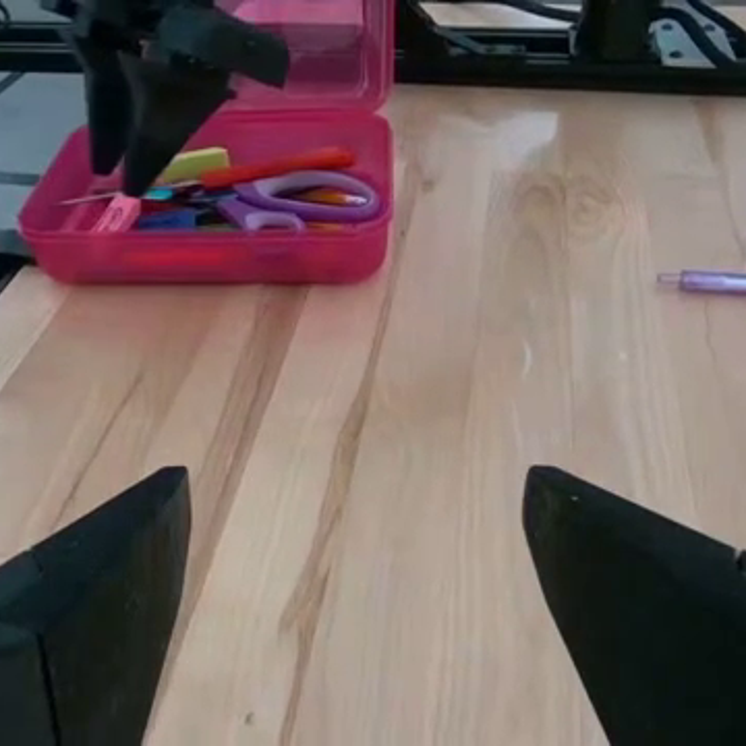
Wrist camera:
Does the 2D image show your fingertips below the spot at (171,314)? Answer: Yes.
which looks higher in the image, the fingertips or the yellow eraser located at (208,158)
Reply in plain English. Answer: In the image, the yellow eraser located at (208,158) appears higher than the fingertips.
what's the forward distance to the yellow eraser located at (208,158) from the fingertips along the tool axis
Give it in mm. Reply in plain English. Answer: The forward offset of the yellow eraser located at (208,158) from the gripper's fingertips along the tool axis is 364 mm.
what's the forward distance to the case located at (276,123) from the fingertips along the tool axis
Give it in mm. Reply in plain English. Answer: The forward offset of the case located at (276,123) from the gripper's fingertips along the tool axis is 390 mm.
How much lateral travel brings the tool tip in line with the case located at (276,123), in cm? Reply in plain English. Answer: The side-to-side move that centers the gripper on the case located at (276,123) is 2.0 cm to the left.
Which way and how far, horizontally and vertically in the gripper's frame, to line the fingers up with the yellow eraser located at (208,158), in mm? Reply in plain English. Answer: To center the yellow eraser located at (208,158) on the tool axis, the gripper moves 65 mm to the left and 35 mm up.
